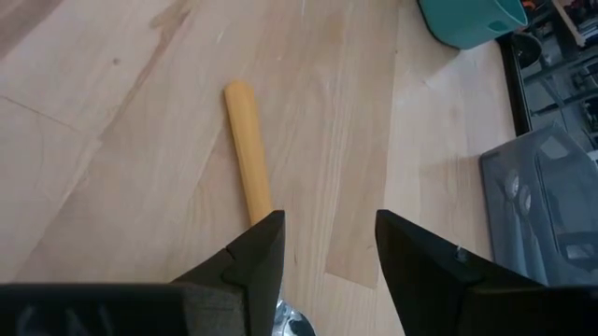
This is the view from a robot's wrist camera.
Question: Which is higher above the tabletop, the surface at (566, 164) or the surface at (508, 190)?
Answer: the surface at (566, 164)

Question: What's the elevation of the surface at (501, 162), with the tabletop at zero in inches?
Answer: approximately 0.9 in

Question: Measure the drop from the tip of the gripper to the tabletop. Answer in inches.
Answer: approximately 2.8 in

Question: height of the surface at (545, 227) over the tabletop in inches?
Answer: approximately 2.1 in

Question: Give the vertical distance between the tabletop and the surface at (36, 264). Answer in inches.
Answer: approximately 0.0 in

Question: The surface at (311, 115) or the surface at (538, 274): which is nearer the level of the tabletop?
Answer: the surface at (311, 115)

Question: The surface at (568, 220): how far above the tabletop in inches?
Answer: approximately 1.6 in

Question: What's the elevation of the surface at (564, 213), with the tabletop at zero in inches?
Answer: approximately 1.5 in

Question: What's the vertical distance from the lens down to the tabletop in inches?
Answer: approximately 6.0 in

